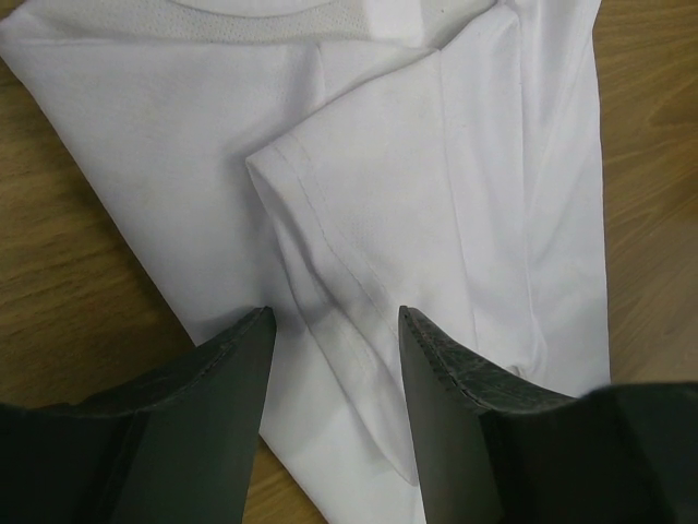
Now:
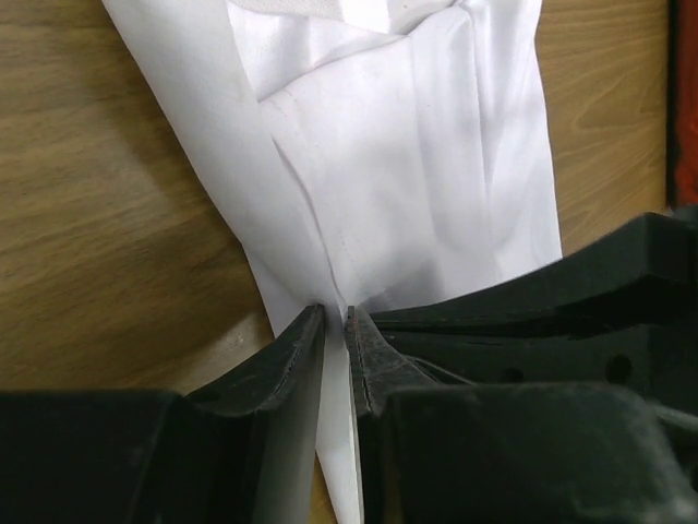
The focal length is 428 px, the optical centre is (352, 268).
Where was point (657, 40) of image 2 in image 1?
out of view
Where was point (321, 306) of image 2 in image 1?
moved
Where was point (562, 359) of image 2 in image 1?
moved
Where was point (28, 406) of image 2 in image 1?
on the gripper
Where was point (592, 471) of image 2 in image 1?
on the gripper
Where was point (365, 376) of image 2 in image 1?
on the gripper
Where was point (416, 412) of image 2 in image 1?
on the gripper
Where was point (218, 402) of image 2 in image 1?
on the gripper
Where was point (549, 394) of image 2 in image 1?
on the gripper
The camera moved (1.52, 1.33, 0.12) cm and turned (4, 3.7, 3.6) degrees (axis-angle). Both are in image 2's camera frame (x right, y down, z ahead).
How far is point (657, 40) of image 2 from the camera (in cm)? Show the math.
Same point in image 1: out of view, so can't triangulate
Depth ≈ 39.9 cm
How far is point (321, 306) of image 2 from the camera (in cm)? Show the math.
Same point in image 1: it moved, so can't triangulate
Depth ≈ 15.8 cm
